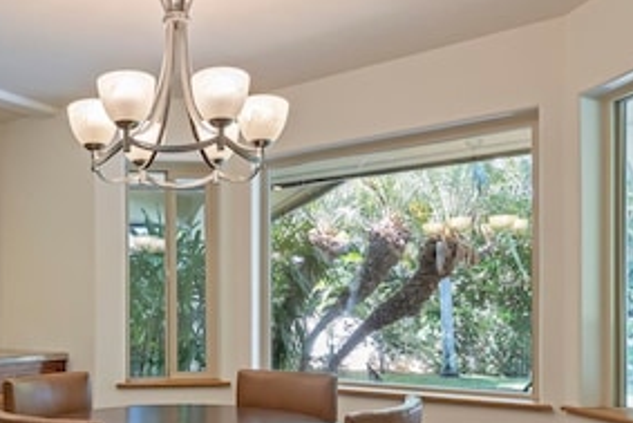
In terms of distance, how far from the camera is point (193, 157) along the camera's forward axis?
4189 millimetres

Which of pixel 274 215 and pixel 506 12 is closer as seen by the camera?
pixel 506 12

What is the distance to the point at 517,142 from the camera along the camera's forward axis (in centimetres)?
365

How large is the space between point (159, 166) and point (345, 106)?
3.73 feet

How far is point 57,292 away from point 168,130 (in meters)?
1.18

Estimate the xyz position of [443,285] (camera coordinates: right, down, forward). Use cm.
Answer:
(62, 39, 376)

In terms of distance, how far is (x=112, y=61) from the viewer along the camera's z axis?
3.46 metres

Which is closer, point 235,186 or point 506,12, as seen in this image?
point 506,12

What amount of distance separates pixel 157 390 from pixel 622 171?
98.3 inches

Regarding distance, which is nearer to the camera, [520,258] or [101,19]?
[101,19]

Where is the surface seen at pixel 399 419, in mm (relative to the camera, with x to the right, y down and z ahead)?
(202, 530, 1783)

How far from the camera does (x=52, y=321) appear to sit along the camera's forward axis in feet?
13.0

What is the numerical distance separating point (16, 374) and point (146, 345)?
80cm

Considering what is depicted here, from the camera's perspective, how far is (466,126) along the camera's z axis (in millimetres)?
3695

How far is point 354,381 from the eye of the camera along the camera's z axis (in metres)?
3.85

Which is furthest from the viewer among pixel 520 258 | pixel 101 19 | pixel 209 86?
pixel 520 258

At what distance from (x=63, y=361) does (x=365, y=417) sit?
2.70 m

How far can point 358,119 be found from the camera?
12.6 feet

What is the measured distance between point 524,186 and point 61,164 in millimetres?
2529

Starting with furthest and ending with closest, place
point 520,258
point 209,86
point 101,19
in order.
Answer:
point 520,258
point 101,19
point 209,86

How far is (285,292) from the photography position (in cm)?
408

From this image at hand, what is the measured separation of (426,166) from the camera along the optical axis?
387 cm

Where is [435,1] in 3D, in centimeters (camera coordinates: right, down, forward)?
(44, -83, 314)
